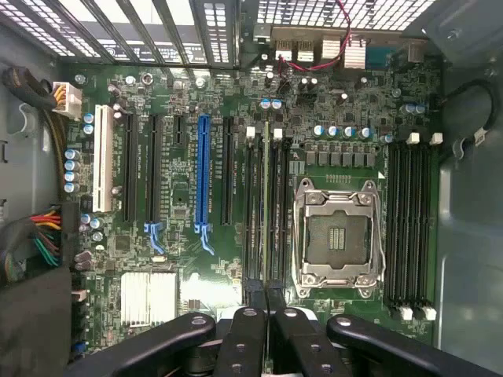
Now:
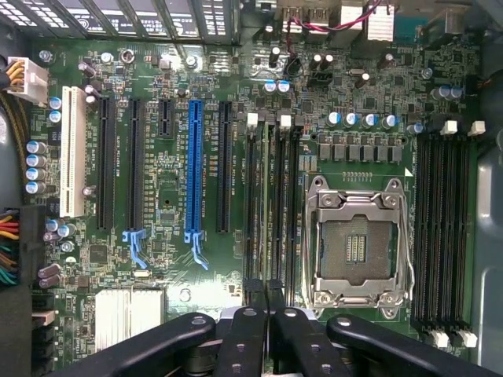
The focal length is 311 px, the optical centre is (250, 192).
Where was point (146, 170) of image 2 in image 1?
[162, 173]
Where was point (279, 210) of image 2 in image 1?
[273, 206]
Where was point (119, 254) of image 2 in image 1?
[139, 243]
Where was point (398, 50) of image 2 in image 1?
[372, 73]
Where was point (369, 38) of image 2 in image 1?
[346, 66]
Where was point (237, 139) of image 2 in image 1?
[238, 147]
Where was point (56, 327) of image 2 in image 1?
[87, 304]
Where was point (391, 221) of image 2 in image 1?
[366, 216]
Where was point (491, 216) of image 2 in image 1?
[450, 212]
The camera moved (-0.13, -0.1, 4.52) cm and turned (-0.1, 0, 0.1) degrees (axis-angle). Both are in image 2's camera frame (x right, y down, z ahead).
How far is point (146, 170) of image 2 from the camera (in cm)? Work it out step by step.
Match in image 1: (162, 173)
Lens distortion: small
With the camera's turn undone = (162, 173) rotated by (0.1, 0, -0.1) degrees = (162, 173)
Disparity in x = 162 − 146 = 16 px
Pixels from centre = 162 − 250 = -88 px
Depth = (focal length × move right − pixels from centre × move ahead) / disparity = (311 × (-0.13) − (-88) × 4.52) / 16 = (-40.43 − (-397.76)) / 16 = 357.33 / 16 = 22.3 cm
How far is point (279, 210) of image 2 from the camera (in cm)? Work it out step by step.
Match in image 1: (273, 206)
Lens distortion: small
With the camera's turn undone = (273, 206) rotated by (0.1, 0, -0.1) degrees = (273, 205)
Disparity in x = 273 − 279 = -6 px, too small to triangulate
Depth ≈ 22.1 cm
